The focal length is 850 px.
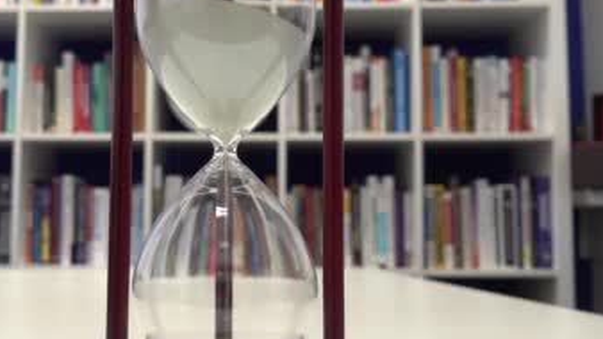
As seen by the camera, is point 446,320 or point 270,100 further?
point 446,320

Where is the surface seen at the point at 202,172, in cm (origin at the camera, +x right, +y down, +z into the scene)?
(-6, 0, 51)

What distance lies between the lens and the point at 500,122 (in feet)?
8.92

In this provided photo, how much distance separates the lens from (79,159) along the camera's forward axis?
9.82 feet

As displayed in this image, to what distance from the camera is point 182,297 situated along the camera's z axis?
0.48m

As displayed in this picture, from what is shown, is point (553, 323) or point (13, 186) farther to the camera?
point (13, 186)

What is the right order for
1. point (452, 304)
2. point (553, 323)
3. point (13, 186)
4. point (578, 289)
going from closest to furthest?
point (553, 323) < point (452, 304) < point (13, 186) < point (578, 289)

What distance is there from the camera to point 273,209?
506mm

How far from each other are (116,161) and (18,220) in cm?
225

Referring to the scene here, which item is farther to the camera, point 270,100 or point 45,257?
point 45,257

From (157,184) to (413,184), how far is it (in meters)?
0.78

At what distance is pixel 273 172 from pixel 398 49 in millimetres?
597

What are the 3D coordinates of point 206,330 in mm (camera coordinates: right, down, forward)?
(-55, 93, 492)

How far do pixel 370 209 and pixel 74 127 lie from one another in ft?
3.17

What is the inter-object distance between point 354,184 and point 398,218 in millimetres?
188

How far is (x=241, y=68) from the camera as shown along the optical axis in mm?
483

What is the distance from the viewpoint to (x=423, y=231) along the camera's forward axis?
2651 mm

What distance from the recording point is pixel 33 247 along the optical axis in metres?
2.60

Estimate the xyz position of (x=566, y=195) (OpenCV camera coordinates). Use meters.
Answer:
(0.79, 0.08, 2.63)

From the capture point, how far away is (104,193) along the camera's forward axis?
264 cm

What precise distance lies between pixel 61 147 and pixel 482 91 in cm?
141

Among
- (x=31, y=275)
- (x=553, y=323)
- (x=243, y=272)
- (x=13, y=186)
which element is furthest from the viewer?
(x=13, y=186)

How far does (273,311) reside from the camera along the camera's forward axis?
1.60ft
